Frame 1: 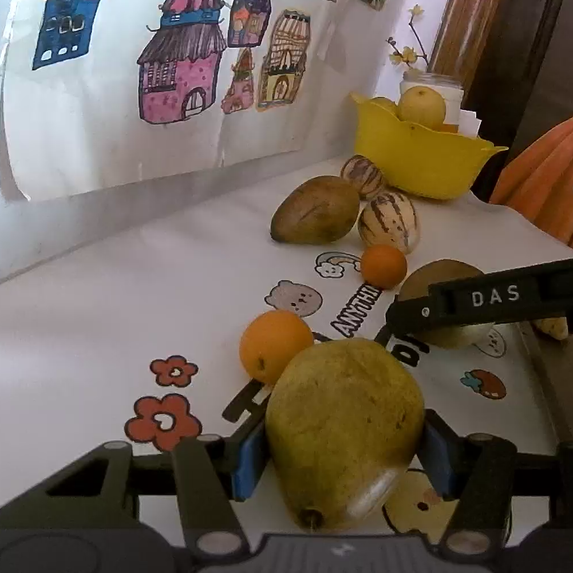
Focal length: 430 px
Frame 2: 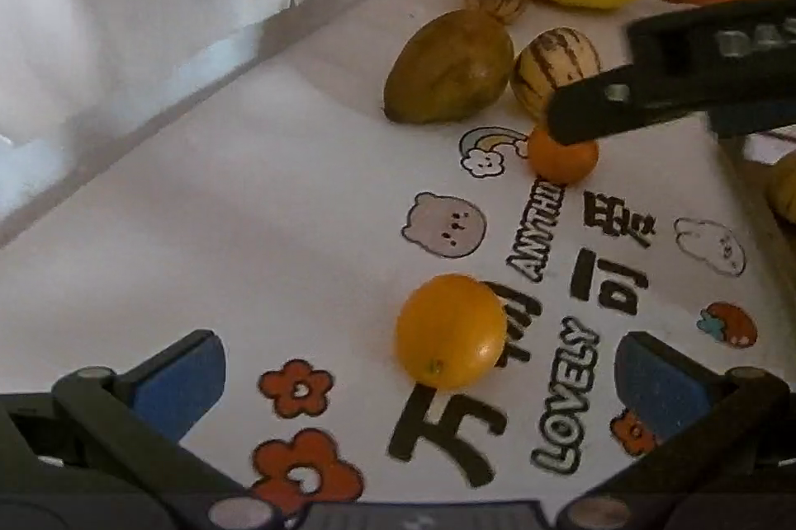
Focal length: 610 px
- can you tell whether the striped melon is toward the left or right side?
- right
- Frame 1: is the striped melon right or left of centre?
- right
